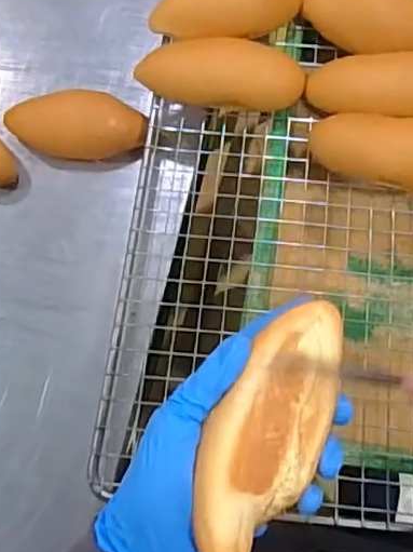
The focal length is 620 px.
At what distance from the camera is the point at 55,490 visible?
1.820ft

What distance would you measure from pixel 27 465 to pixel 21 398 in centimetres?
5.4

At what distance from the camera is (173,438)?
33.6 centimetres

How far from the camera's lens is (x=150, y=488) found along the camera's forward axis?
336mm

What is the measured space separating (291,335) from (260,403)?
42mm

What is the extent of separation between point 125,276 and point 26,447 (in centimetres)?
16.8

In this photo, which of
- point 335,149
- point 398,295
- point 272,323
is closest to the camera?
point 272,323

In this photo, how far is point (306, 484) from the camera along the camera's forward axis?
1.093ft

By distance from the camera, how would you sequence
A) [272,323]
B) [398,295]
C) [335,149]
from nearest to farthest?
[272,323], [335,149], [398,295]

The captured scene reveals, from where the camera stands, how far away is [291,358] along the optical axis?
35.4cm

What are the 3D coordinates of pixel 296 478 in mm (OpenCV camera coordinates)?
(47, 103, 335)

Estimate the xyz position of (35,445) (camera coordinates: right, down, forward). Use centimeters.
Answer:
(-14.2, 13.9, 56.3)

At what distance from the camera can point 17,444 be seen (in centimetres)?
56.2

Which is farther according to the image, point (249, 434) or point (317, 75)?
point (317, 75)

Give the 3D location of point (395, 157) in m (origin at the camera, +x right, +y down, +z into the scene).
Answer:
(0.152, -0.095, 0.486)

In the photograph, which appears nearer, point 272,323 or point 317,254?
point 272,323

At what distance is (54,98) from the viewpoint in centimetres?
59.0

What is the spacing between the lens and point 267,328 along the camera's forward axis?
0.360 meters

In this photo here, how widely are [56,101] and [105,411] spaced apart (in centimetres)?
28.9

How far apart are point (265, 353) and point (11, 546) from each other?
0.317 meters

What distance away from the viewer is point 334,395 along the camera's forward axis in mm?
350

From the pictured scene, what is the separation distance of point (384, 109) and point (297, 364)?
0.264 meters

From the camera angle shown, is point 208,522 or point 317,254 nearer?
point 208,522
